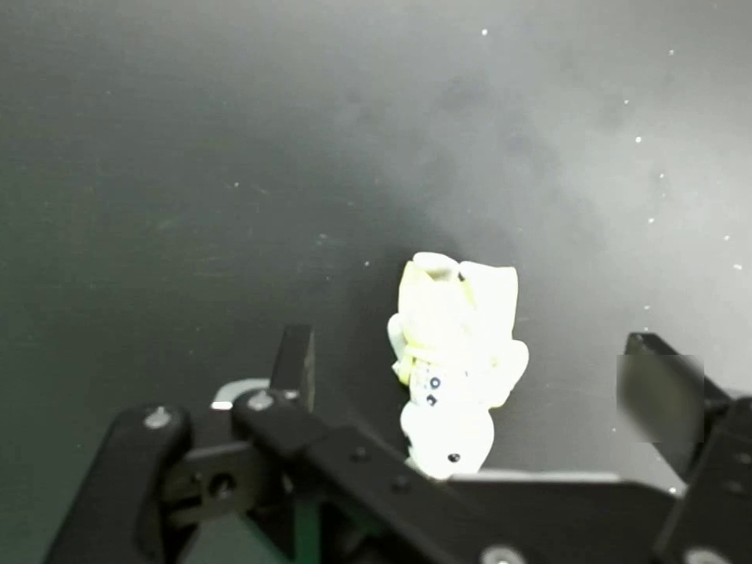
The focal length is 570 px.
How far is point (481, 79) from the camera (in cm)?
19.8
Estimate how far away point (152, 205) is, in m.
0.21
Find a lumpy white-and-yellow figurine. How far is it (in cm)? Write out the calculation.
Position in the image: (457, 338)
Endpoints: (393, 370), (528, 351)
Apparent size = √((528 - 393)² + (370 - 351)²) = 136 px
Physical size ≈ 4.8 cm
Depth = focal length × physical size / apparent size = 570 × 4.8 / 136 = 20.1 cm
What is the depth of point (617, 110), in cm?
20.1
